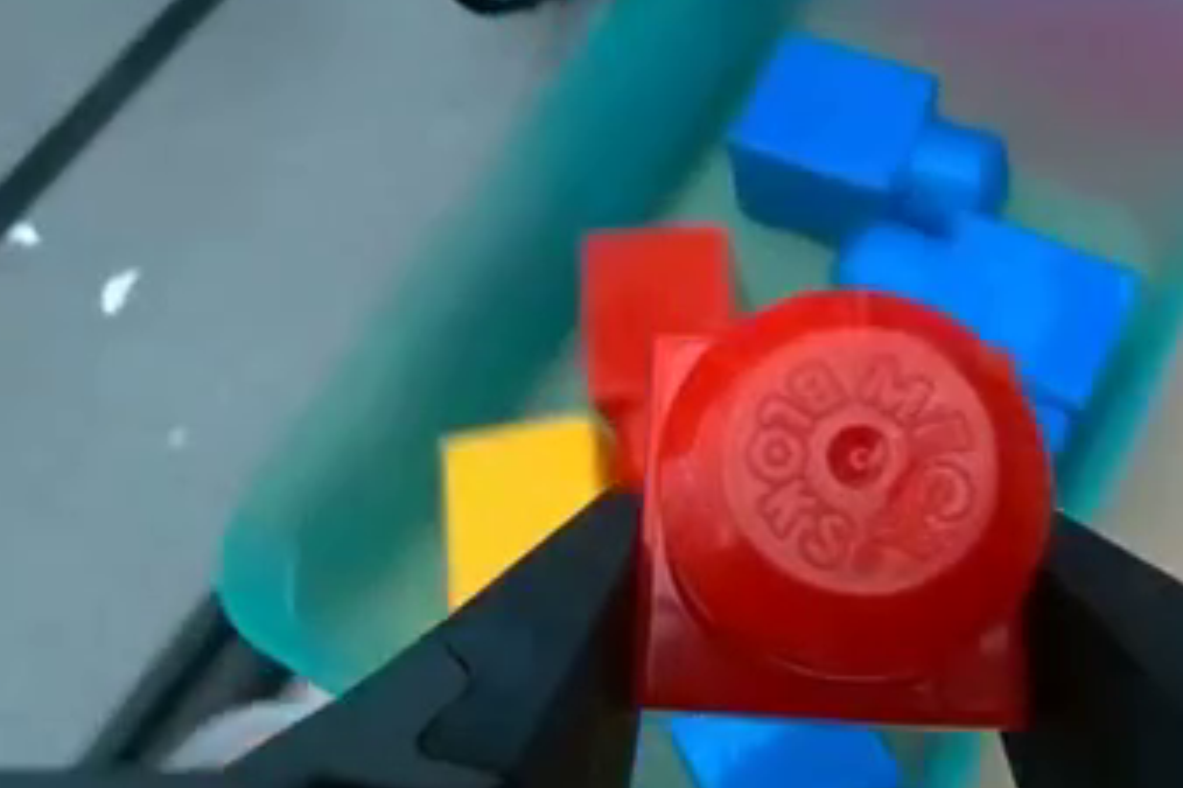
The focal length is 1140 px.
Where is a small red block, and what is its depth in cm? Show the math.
Pixel: (852, 460)
Opposite edges: (834, 719), (861, 296)
Size in the image = sqrt((861 - 834)**2 + (719 - 296)**2) = 424 px
Real size ~ 3.1 cm
Distance = focal length * real size / size in the image = 1140 * 3.1 / 424 = 8.3 cm
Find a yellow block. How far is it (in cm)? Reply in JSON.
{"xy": [526, 471], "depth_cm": 22.1}
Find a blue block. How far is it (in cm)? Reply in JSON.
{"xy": [796, 775], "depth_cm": 18.9}
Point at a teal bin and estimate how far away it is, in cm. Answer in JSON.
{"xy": [1100, 57], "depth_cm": 23.5}
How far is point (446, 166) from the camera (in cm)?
130.4
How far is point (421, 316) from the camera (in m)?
0.215
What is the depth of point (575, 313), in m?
0.260
